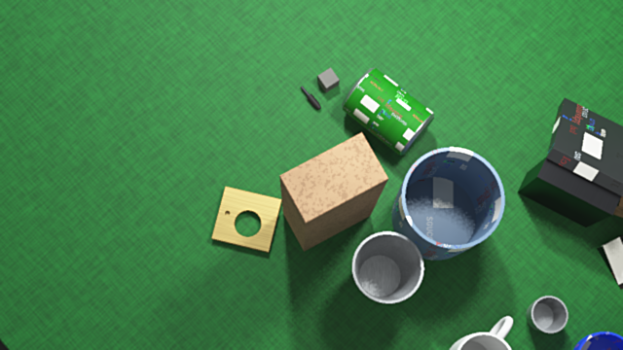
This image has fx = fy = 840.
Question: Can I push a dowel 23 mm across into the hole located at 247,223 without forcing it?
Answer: Yes.

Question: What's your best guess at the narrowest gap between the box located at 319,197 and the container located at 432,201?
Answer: About 26 mm.

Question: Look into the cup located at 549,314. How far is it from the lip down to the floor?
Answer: About 42 mm.

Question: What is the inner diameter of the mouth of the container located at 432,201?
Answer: About 118 mm.

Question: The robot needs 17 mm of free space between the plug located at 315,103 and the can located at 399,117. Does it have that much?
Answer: Yes.

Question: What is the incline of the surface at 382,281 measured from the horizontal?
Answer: About 0 degrees.

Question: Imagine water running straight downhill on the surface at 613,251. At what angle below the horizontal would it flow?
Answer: About 22 degrees.

